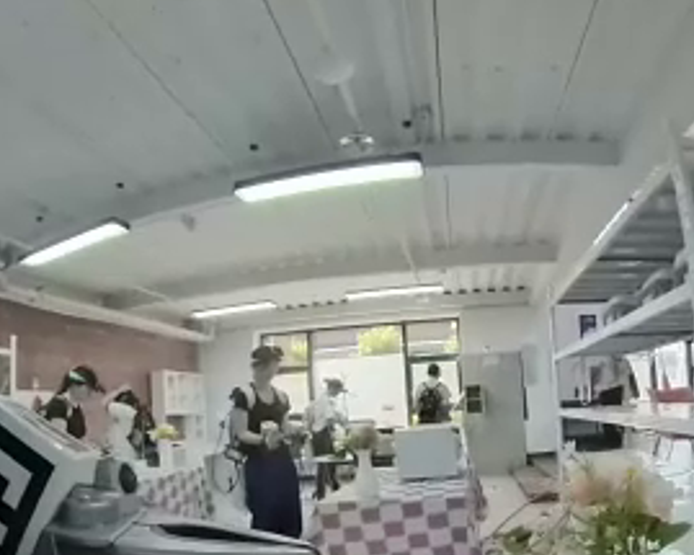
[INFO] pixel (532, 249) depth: 4.06 m
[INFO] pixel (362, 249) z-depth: 4.48 m
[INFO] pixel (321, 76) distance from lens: 1.87 m
